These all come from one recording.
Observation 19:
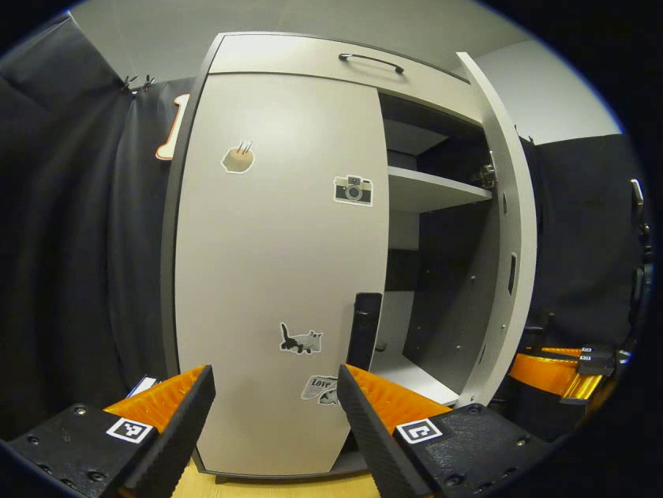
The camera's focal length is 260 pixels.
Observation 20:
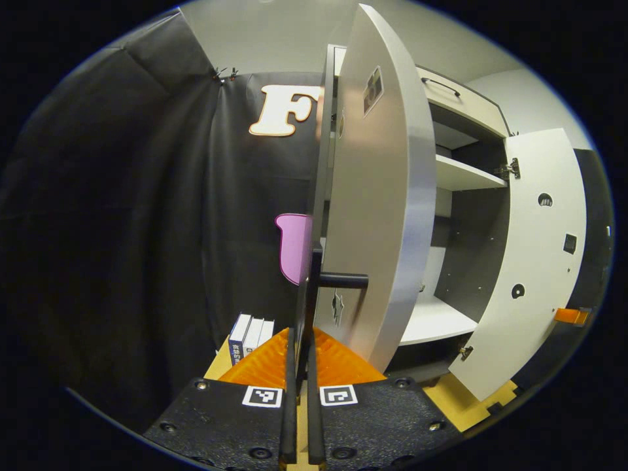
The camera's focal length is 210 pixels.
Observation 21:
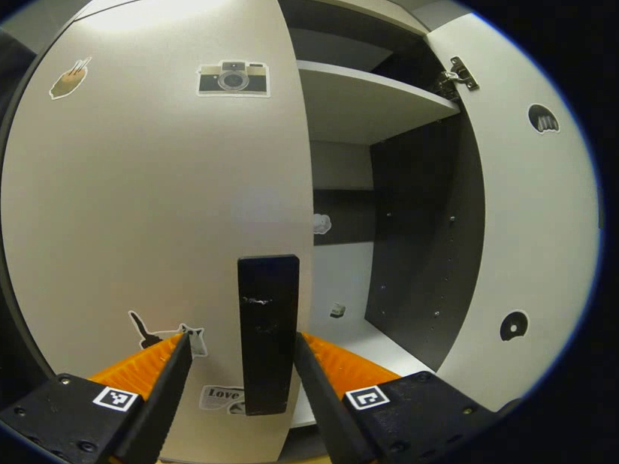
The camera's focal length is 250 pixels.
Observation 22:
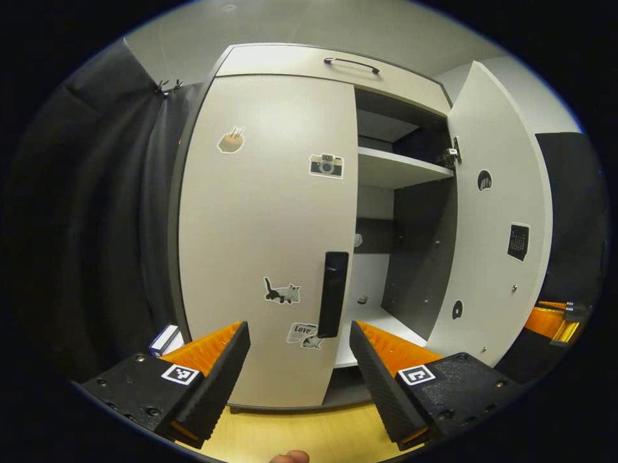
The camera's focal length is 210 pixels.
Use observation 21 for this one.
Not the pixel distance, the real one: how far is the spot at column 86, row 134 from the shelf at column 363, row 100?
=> They're about 298 millimetres apart.
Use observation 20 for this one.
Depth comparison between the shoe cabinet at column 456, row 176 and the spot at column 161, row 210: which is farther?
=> That's the spot at column 161, row 210.
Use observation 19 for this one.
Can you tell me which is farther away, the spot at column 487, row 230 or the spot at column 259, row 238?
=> The spot at column 487, row 230.
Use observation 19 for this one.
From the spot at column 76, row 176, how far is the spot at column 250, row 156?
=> Estimated: 592 millimetres.
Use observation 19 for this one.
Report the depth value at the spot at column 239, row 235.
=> 258 millimetres.
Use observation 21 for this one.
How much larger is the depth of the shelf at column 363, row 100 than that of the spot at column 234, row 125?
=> The shelf at column 363, row 100 is 130 millimetres farther back.
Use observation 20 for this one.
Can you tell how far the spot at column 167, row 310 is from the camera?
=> Roughly 528 millimetres.
